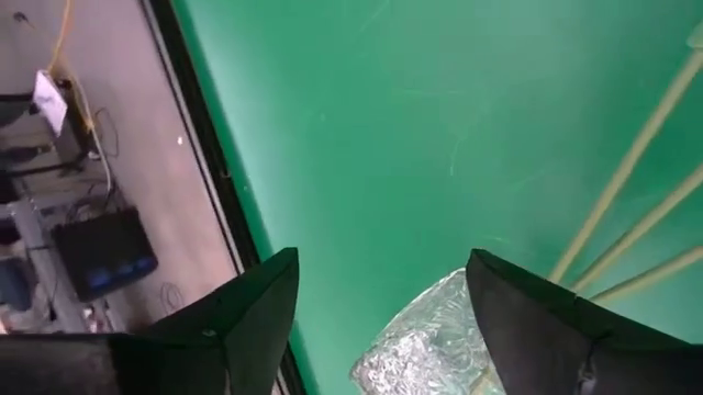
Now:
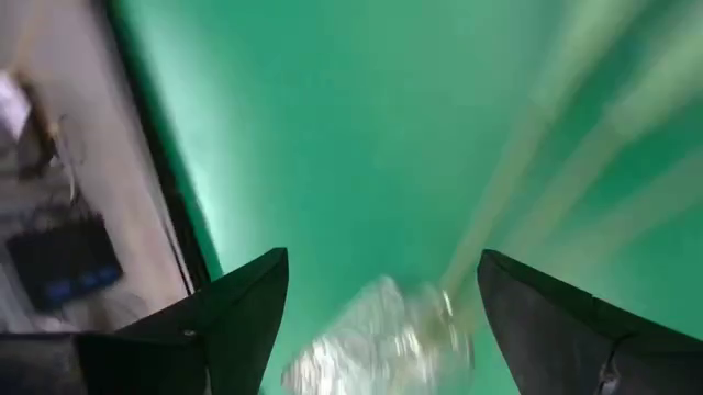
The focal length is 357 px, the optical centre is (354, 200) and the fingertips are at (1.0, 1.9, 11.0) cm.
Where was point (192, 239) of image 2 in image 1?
[244, 224]
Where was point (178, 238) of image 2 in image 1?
[229, 224]
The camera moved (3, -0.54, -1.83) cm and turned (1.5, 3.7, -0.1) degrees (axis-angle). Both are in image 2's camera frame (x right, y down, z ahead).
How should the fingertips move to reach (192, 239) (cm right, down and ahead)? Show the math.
Same point in image 1: (244, 224)
Lens distortion: small
With the camera's turn undone = (244, 224) rotated by (-1.5, -3.7, 0.1) degrees = (218, 234)
Disparity in x = 218 - 192 = 26 px
Pixels from centre = 218 - 354 = -136 px
Depth = (focal length * move right - pixels from centre * move ahead) / disparity = (357 * 3 - (-136) * (-1.83)) / 26 = (1071 - 248.88) / 26 = 822.12 / 26 = 31.6 cm
Right of the camera = (x - centre x) * depth / focal length = (192 - 354) * 31.6 / 357 = -14.3 cm
Down from the camera = (y - centre y) * depth / focal length = (239 - 200) * 31.6 / 357 = 3.5 cm
From the fingertips = (right, down, depth) - fingertips = (-14.3, 3.5, 31.6) - (1.0, 1.9, 11.0) = (-15.3, 1.6, 20.6) cm
Would closing now pinch that exact spot? no
